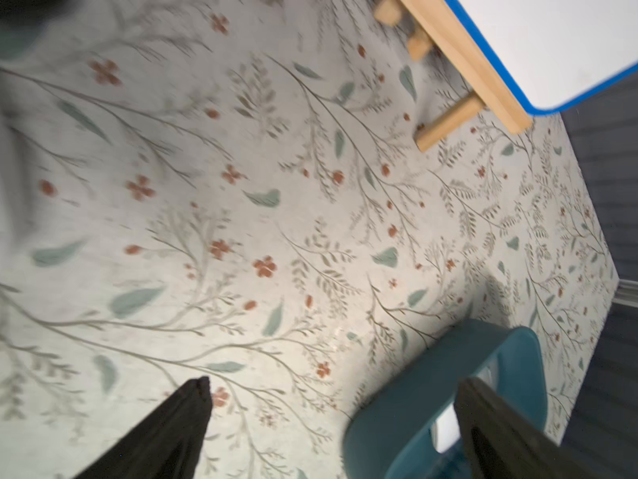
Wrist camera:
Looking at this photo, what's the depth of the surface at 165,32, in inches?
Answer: It's roughly 6.7 inches from the lens.
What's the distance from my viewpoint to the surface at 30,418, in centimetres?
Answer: Maybe 15.5 centimetres.
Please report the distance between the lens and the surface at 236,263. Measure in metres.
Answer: It's about 0.198 metres away.
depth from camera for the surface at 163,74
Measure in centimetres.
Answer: Around 17.0 centimetres.
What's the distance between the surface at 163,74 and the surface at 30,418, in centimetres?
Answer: roughly 20.0 centimetres
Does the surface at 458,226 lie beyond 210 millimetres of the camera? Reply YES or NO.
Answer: YES.
